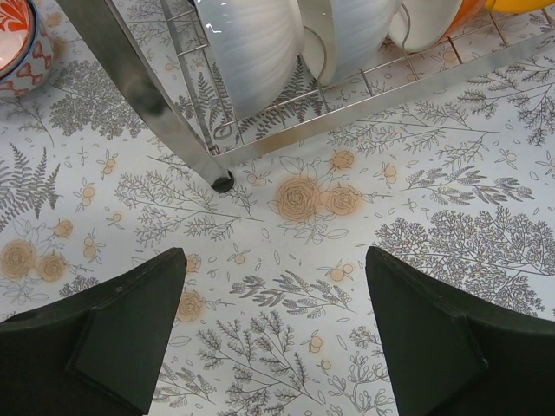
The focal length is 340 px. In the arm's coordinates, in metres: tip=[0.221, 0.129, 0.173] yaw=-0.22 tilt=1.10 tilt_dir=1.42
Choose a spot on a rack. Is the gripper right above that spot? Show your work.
Rack: at (129, 69)
Where the gripper would land: (301, 272)
Gap right in the image ≈ -0.074 m
Gap up in the image ≈ 0.093 m
Image right, in the arm's axes = (cos(yaw), sin(yaw)) = (cos(-0.22), sin(-0.22)) = (0.976, -0.218)
Image up, in the arm's axes = (-sin(yaw), cos(yaw)) = (0.218, 0.976)
Move = gap right * image right + gap up * image up = -0.074 * (0.976, -0.218) + 0.093 * (0.218, 0.976) = (-0.052, 0.107) m
New position = tip + move = (0.221, 0.129) + (-0.052, 0.107) = (0.169, 0.236) m
Distance to move = sqrt((-0.052)^2 + 0.107^2) = 0.119 m
Lined up (within 0.02 m)? 0.119 >= 0.02, so no
